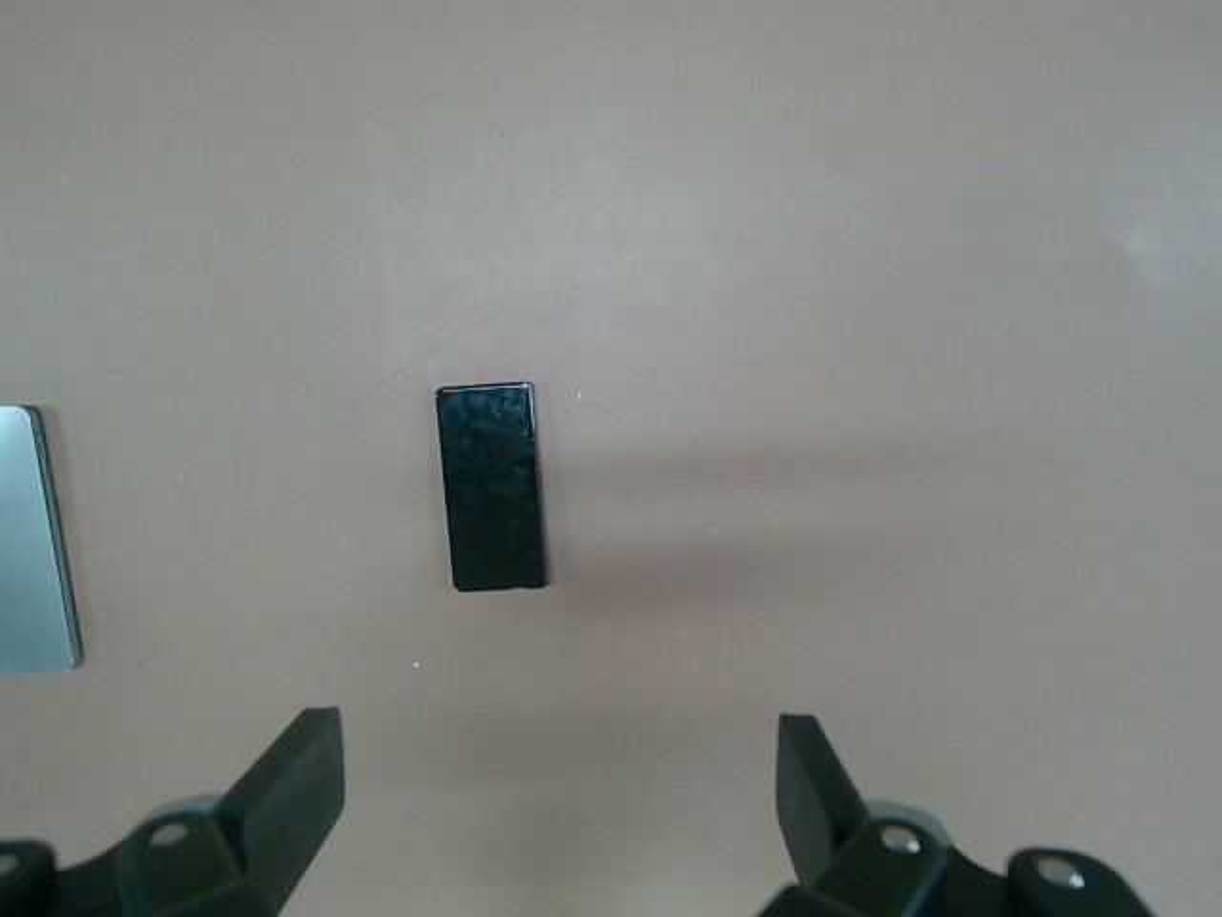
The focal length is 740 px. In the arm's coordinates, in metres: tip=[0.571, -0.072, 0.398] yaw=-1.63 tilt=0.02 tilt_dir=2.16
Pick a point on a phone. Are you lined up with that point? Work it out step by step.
Phone: at (485, 421)
Going straight down, the gripper lands at: (606, 472)
Error right in the image ≈ -0.088 m
Error up in the image ≈ 0.040 m
Image right, in the arm's axes = (cos(yaw), sin(yaw)) = (cos(-1.63), sin(-1.63)) = (-0.059, -0.998)
Image up, in the arm's axes = (-sin(yaw), cos(yaw)) = (0.998, -0.059)
Move = error right × image right + error up × image up = -0.088 × (-0.059, -0.998) + 0.040 × (0.998, -0.059) = (0.045, 0.085) m
New position = tip + move = (0.571, -0.072) + (0.045, 0.085) = (0.616, 0.013) m
Length of the move = √(0.045² + 0.085²) = 0.096 m
Lined up (within 0.02 m)? 0.096 ≥ 0.02, so no
